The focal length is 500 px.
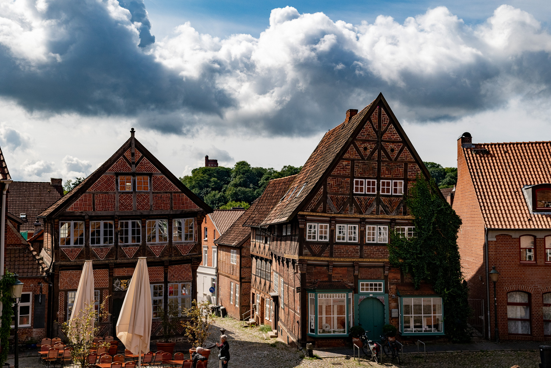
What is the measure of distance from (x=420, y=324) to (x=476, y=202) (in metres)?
7.21

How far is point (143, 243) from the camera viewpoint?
2342cm

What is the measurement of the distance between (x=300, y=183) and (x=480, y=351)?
464 inches

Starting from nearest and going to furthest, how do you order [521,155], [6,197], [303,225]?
1. [6,197]
2. [303,225]
3. [521,155]

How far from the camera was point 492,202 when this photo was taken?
24266mm

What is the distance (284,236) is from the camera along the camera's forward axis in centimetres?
2488

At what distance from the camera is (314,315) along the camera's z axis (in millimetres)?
21576

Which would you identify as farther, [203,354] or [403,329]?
[403,329]

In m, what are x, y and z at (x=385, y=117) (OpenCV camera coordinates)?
(5.17, -3.12, 23.18)

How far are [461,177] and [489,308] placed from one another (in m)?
7.91

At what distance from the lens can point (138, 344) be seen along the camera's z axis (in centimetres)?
1613

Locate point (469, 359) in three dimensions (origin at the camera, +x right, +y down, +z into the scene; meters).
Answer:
(7.87, 7.11, 19.85)

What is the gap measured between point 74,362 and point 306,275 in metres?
9.78

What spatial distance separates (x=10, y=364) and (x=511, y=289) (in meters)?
21.9

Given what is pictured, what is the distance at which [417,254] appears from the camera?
2232cm

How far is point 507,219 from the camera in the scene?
23417 millimetres

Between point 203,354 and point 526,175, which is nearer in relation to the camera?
point 203,354

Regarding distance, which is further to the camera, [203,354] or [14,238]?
[14,238]

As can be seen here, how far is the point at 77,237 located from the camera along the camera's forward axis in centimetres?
2244

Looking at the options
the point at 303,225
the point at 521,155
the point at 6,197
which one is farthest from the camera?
the point at 521,155

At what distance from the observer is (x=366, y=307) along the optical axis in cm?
2216

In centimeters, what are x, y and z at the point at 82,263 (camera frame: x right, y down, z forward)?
(-862, 355, 2228)

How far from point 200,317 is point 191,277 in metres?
5.48
